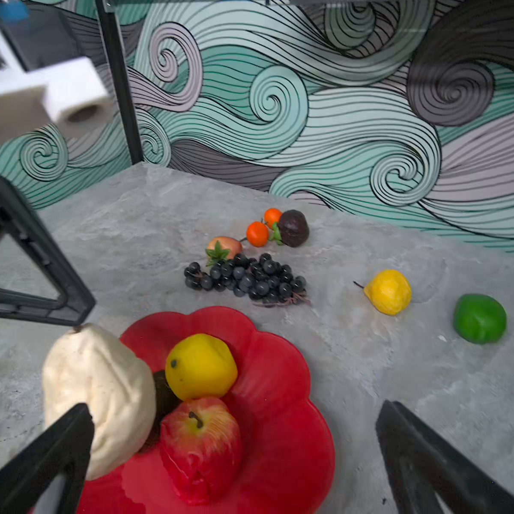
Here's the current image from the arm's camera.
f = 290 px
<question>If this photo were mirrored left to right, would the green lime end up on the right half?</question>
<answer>no</answer>
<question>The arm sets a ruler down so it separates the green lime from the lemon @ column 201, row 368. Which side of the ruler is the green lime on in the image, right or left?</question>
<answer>right</answer>
